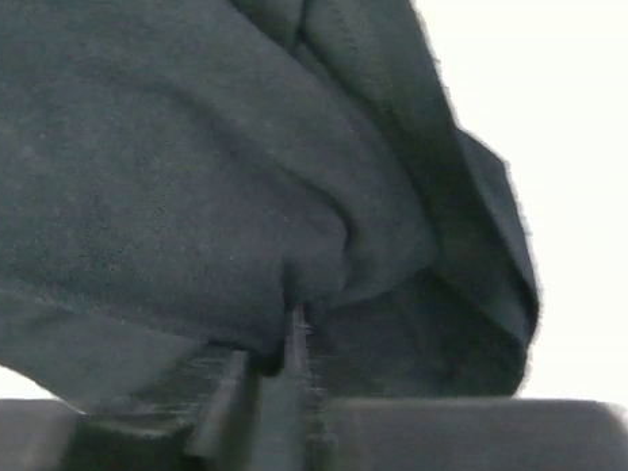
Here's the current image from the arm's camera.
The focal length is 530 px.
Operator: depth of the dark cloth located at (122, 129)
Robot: Roughly 0.125m
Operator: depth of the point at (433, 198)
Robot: Roughly 0.147m
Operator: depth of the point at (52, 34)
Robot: Roughly 0.123m
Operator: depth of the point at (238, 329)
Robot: Roughly 0.123m
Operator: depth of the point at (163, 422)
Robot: Roughly 0.065m
